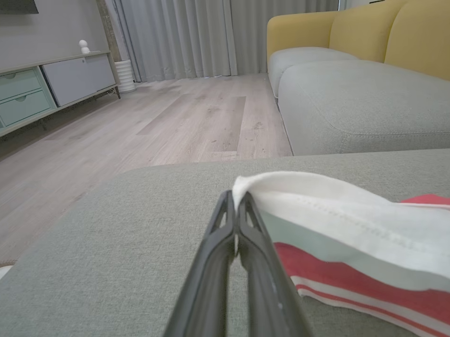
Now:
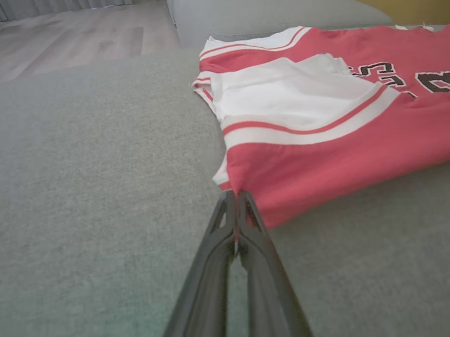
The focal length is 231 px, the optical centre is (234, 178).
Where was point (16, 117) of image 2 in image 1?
[172, 241]
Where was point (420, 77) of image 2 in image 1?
out of view
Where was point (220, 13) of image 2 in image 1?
[341, 106]
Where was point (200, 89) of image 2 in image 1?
hidden
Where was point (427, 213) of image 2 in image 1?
out of view
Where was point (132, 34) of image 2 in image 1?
[235, 102]
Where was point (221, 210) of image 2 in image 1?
on the gripper
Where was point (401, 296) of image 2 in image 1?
out of view
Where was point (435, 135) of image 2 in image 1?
out of view
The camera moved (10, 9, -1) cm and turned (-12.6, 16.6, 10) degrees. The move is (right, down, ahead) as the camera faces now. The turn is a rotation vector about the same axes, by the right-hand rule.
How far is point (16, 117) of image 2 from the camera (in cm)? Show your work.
Match in image 1: (172, 241)
Lens distortion: too large to triangulate
Depth by eye ≈ 21.9 cm
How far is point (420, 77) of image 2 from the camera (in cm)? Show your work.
Match in image 1: out of view, so can't triangulate
Depth by eye ≈ 22.1 cm
